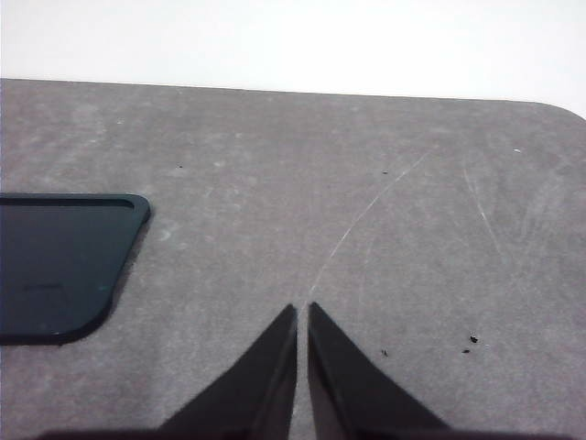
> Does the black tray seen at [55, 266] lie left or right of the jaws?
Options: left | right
left
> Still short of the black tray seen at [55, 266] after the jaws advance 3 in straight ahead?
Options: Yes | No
Yes
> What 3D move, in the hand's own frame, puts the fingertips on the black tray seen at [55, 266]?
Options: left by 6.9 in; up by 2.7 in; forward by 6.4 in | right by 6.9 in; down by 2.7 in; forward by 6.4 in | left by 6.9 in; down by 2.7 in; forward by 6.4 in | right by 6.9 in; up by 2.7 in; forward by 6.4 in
left by 6.9 in; down by 2.7 in; forward by 6.4 in
